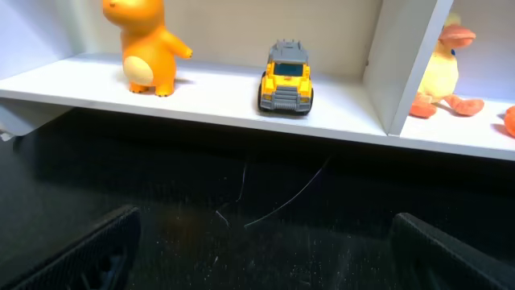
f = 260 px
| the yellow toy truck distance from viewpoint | 28.4 centimeters. |
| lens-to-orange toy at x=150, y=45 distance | 30.8 centimeters. |
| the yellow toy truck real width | 5.2 centimeters. |
